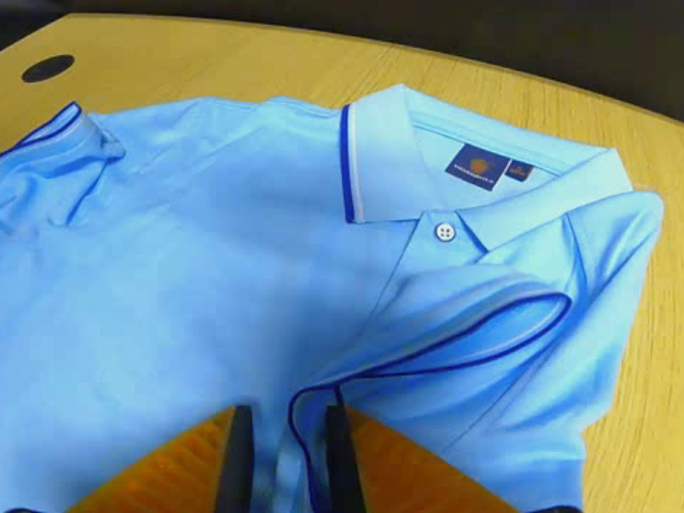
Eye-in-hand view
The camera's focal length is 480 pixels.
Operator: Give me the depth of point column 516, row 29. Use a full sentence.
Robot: The z-distance from the camera to point column 516, row 29 is 270 millimetres.
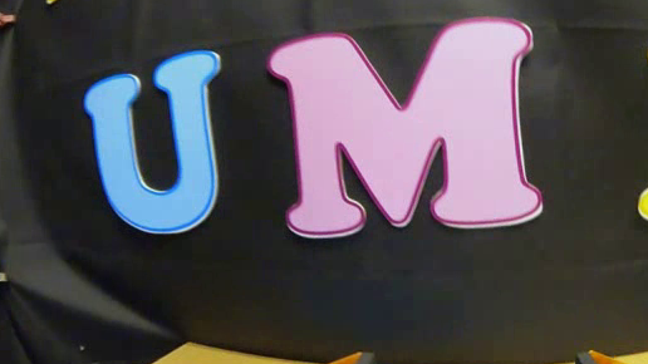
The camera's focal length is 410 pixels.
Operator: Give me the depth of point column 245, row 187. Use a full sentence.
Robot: The z-distance from the camera to point column 245, row 187 is 597 millimetres.
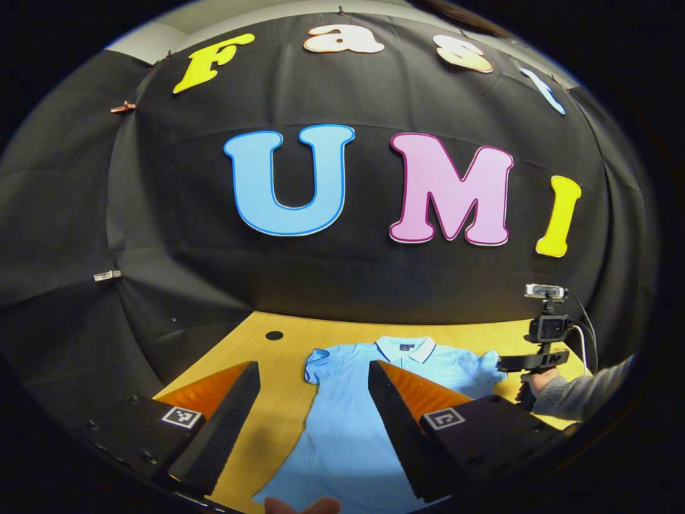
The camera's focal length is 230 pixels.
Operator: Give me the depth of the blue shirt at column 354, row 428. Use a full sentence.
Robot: The z-distance from the camera to the blue shirt at column 354, row 428 is 288 millimetres.
